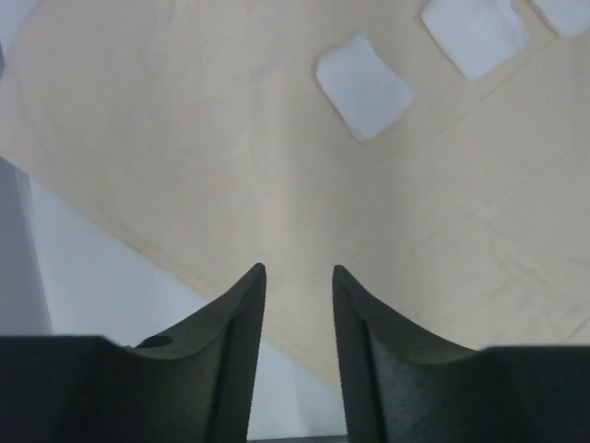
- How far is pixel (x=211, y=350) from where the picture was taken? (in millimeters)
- 69 mm
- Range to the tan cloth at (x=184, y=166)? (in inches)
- 12.2 in
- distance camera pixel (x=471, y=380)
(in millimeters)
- 41 mm
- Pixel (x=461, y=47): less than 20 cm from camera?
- no
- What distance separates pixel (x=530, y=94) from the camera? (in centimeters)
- 29.1 cm
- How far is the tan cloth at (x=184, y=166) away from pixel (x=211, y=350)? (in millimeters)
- 265 mm
